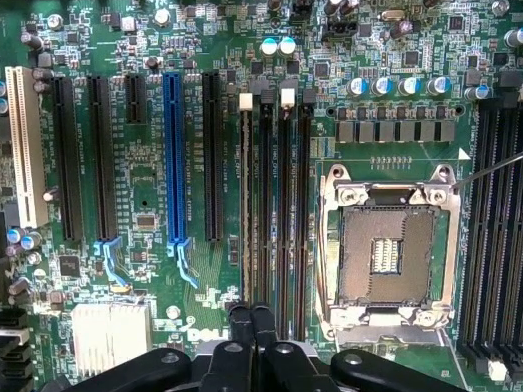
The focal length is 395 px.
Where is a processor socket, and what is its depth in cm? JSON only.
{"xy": [387, 257], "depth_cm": 21.8}
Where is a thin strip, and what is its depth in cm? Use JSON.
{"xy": [247, 207], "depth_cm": 21.8}
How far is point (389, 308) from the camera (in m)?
0.221
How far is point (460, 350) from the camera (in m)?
0.222
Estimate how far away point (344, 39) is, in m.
0.202
